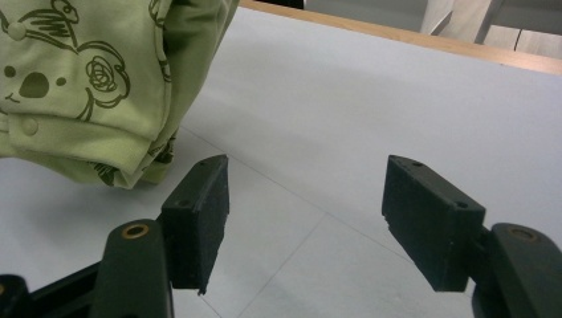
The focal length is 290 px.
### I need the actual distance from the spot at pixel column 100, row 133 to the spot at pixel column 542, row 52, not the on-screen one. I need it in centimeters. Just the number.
228

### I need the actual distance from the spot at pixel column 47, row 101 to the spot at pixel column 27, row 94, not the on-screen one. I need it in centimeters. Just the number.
1

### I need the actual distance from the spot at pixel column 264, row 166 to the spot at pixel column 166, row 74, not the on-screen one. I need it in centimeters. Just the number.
11

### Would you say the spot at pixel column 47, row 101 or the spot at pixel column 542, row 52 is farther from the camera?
spot at pixel column 542, row 52

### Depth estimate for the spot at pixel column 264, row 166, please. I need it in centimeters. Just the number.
24

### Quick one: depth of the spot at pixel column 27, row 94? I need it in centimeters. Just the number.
16

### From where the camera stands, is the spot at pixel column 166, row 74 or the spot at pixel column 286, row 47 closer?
spot at pixel column 166, row 74

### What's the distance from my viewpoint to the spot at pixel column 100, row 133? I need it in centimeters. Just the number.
17

